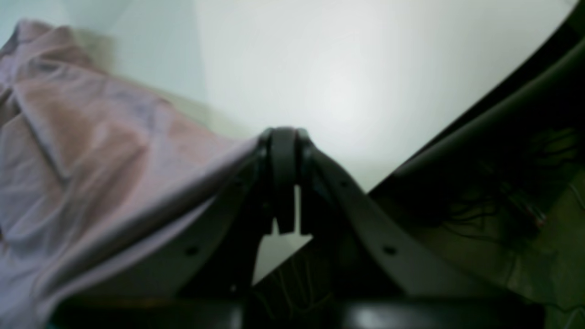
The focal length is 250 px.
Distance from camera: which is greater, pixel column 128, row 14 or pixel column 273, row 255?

Pixel column 128, row 14.

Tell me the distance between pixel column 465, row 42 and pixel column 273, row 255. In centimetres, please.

29.5 cm.

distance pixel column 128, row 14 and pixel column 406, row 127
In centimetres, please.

33.7 cm.

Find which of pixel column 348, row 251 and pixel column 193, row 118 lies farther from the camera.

Pixel column 193, row 118.

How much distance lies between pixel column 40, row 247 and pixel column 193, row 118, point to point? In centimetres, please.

15.9 cm.

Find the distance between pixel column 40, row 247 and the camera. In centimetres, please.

19.2 cm.

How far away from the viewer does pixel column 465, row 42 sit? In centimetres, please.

26.9 cm.

